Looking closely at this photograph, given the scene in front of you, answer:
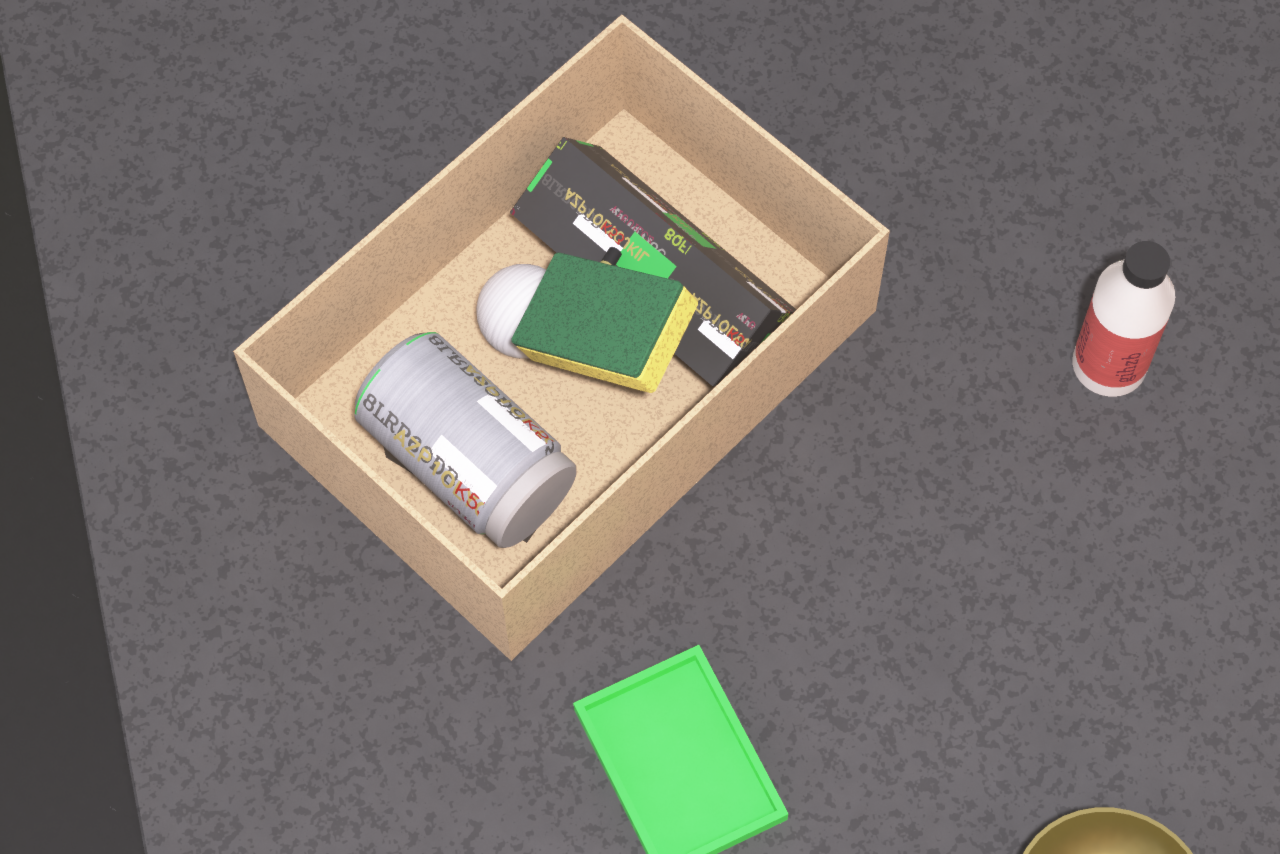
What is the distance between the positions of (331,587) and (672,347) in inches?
11.78

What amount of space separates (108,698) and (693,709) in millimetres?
913

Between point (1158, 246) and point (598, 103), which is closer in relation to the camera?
point (1158, 246)

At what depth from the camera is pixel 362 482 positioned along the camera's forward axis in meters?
1.698

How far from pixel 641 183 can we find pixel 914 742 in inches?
17.95

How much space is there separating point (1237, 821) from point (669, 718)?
389 millimetres

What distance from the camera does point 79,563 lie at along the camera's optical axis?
8.217 feet

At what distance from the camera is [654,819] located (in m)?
1.690

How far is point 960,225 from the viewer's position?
1.886 meters

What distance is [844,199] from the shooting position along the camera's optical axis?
1758 millimetres

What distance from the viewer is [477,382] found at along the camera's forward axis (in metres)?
1.700

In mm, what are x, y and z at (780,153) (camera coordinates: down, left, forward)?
(-194, -100, 1779)

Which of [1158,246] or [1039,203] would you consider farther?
[1039,203]

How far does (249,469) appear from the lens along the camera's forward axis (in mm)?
1804

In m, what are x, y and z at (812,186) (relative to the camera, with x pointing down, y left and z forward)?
(-0.170, -0.122, 1.778)

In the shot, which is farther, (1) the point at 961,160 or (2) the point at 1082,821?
(1) the point at 961,160

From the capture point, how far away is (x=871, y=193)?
1899 millimetres
